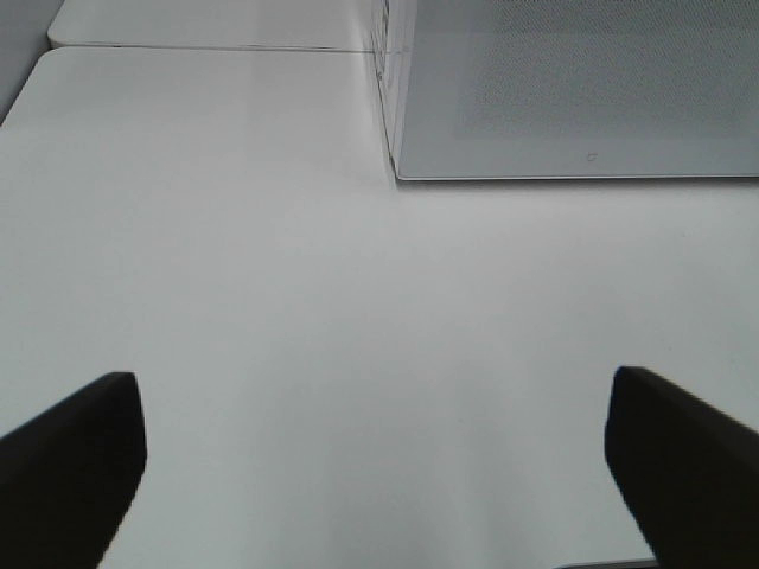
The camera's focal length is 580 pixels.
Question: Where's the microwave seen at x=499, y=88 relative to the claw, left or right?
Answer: right

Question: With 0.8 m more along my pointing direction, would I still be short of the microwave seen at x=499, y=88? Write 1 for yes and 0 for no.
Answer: 0

